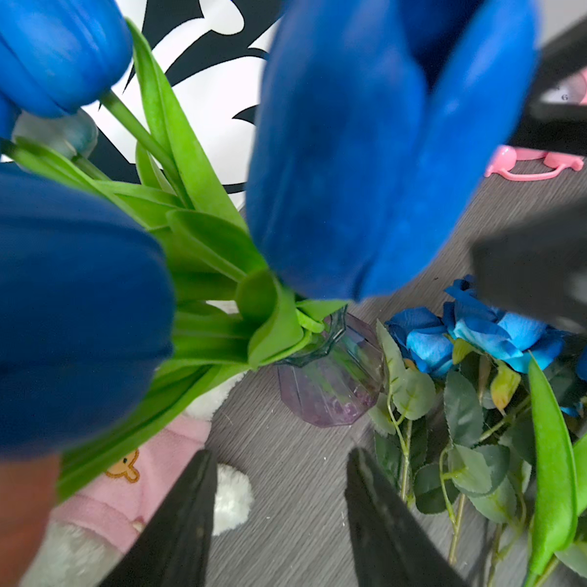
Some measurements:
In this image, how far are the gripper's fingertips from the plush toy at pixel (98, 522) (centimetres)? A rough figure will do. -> 23
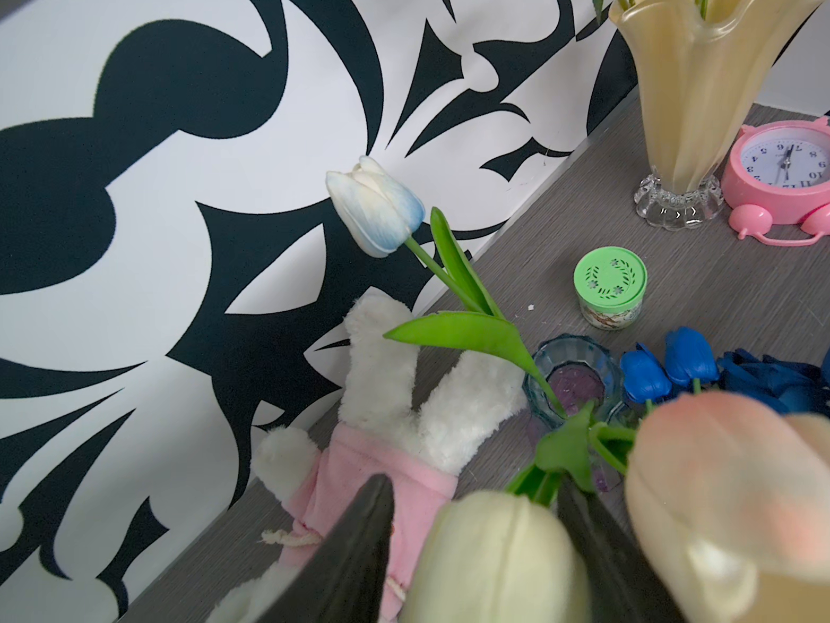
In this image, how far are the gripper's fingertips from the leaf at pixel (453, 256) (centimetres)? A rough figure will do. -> 14
